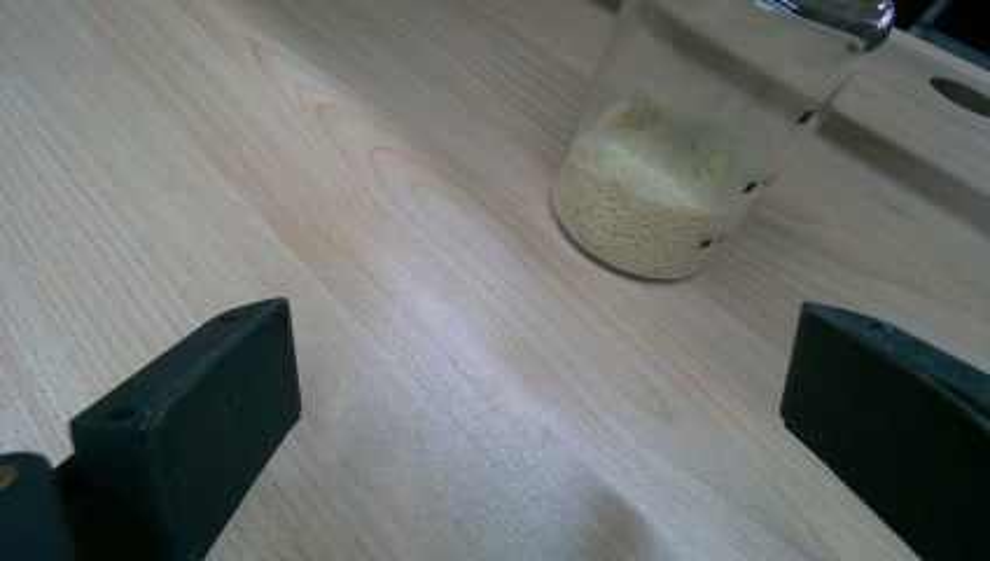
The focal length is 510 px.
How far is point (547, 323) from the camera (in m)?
0.14
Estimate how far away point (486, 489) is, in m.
0.11
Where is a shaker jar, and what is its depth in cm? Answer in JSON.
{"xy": [722, 75], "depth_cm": 11.5}
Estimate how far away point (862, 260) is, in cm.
19.3
